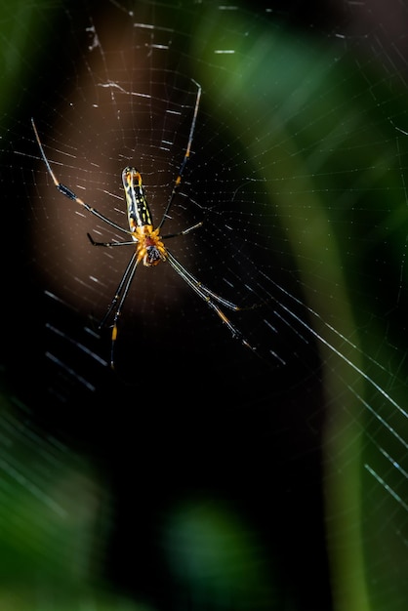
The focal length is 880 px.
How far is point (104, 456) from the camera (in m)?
0.285
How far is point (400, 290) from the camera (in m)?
0.250
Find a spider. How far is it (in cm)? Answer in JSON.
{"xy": [146, 239], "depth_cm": 31.1}
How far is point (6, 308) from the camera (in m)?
0.294
